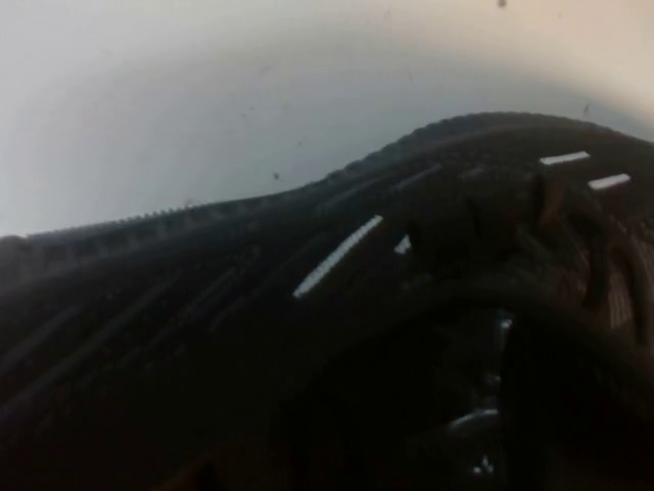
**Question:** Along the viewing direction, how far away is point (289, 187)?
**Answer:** Around 22.2 centimetres.

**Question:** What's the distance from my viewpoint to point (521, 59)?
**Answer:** Around 22.5 centimetres.

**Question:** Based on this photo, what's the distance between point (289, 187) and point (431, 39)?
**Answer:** Around 7.3 centimetres.

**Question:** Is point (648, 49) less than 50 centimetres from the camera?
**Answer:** Yep.

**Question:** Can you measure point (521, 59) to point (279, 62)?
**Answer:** Around 8.8 centimetres.

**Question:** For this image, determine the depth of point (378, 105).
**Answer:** Around 22.1 centimetres.

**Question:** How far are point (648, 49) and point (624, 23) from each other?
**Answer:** Around 1.3 centimetres.

